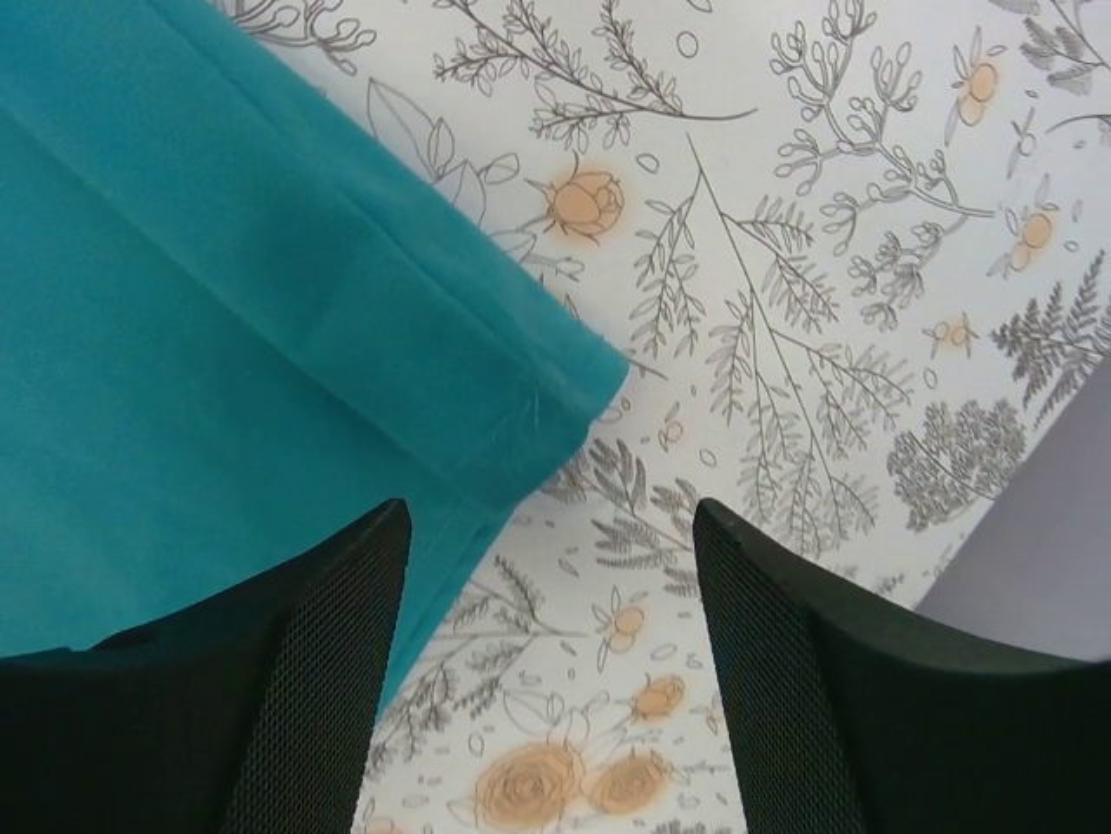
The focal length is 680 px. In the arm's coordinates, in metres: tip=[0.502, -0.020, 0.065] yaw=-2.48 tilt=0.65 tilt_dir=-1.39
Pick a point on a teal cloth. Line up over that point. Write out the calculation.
Teal cloth: pixel (264, 339)
Spot straight below the gripper: (503, 454)
Gap right in the image ≈ -0.057 m
Gap up in the image ≈ 0.033 m
Image right, in the arm's axes = (cos(yaw), sin(yaw)) = (cos(-2.48), sin(-2.48)) = (-0.789, -0.614)
Image up, in the arm's axes = (-sin(yaw), cos(yaw)) = (0.614, -0.789)
Move = gap right × image right + gap up × image up = -0.057 × (-0.789, -0.614) + 0.033 × (0.614, -0.789) = (0.065, 0.009) m
Goal = tip + move = (0.502, -0.020) + (0.065, 0.009) = (0.567, -0.011) m
Distance to move = √(0.065² + 0.009²) = 0.066 m
Lined up to begin with (within 0.02 m)? 0.066 ≥ 0.02, so no
